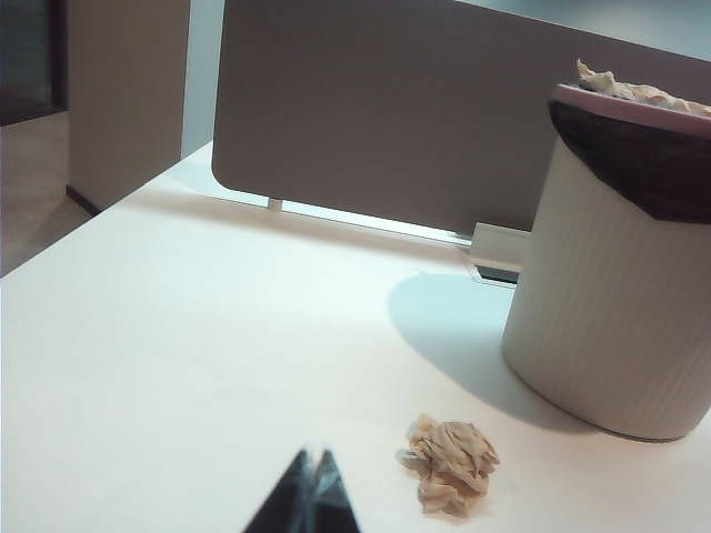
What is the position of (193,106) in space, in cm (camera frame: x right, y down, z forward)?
(-63.5, -60.1, 188.1)

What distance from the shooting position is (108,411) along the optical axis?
0.344m

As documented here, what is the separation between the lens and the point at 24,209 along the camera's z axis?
2511mm

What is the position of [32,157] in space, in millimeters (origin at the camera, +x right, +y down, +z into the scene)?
(-2137, -713, 3258)

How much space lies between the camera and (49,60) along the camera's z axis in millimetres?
3506

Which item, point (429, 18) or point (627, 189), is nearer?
point (627, 189)

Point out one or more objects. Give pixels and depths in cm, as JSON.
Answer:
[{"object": "can", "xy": [612, 288], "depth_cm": 39.6}, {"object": "wad", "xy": [450, 464], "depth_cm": 32.9}, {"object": "white table", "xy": [168, 366], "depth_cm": 40.0}]

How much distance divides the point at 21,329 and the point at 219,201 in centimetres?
42.5

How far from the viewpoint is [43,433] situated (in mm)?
316

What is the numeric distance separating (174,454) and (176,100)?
6.047 ft

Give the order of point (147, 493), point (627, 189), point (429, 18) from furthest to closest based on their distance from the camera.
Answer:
point (429, 18) > point (627, 189) > point (147, 493)

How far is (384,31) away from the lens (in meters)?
0.694

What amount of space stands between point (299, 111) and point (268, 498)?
1.859 feet

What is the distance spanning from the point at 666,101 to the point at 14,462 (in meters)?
0.576

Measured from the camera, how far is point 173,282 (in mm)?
528

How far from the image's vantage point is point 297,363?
437 mm

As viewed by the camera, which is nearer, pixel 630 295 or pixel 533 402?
pixel 630 295

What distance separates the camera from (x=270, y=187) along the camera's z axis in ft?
2.560
